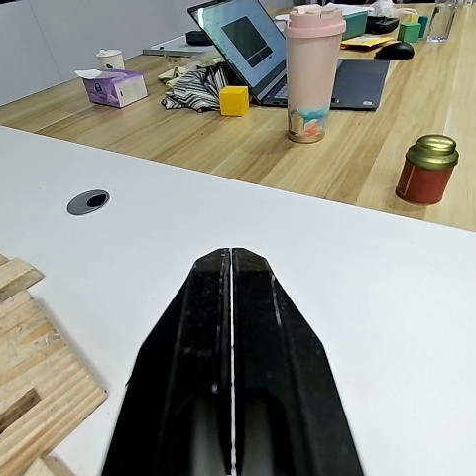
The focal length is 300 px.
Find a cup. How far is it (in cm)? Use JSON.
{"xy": [315, 30], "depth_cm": 40.6}
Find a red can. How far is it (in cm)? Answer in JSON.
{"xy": [432, 158], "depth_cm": 33.9}
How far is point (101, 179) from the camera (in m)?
0.484
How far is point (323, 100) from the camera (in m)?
0.470
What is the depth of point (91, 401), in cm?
22.2
